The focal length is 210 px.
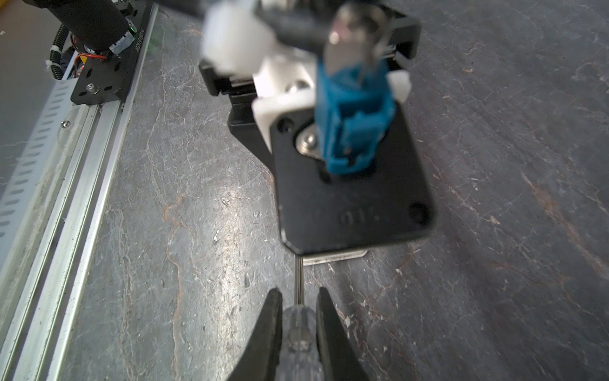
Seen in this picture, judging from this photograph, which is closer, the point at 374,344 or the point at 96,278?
the point at 374,344

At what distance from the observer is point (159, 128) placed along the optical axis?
9.46 inches

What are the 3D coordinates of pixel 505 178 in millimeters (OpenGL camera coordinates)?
(161, 2, -167)

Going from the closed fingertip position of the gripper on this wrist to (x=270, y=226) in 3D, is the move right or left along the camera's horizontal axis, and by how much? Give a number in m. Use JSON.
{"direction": "left", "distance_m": 0.023}

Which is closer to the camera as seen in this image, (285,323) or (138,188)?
(285,323)

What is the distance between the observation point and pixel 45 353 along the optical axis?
167 mm

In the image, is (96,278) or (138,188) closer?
(96,278)

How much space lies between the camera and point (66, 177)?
0.231 m

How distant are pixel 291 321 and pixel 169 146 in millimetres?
220

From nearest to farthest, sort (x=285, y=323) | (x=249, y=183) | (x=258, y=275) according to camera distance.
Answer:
(x=285, y=323) < (x=258, y=275) < (x=249, y=183)

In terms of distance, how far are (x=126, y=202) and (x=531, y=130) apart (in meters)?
0.369

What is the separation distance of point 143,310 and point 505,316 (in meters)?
0.255

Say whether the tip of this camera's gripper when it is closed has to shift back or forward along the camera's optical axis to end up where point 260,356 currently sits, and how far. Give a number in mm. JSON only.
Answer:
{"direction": "back", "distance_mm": 38}

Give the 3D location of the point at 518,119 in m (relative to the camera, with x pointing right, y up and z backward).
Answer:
(0.189, 0.050, -0.184)

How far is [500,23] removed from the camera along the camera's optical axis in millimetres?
228

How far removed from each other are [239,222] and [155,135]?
0.145 meters

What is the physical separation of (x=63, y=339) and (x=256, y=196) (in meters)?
0.183

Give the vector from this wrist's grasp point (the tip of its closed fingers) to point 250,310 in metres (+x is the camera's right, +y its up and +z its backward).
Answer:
(-0.035, -0.038, -0.062)

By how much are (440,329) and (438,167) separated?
111mm

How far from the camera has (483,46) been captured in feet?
0.720

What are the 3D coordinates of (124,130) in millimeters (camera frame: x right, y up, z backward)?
(-202, 55, -247)

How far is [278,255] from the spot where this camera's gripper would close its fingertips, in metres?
0.076

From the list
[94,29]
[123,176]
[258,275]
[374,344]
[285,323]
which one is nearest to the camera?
[285,323]

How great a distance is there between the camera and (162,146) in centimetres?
22.9

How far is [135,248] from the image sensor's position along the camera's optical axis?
0.188m

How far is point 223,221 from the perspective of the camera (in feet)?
0.612

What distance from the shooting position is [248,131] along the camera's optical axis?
11.9 cm
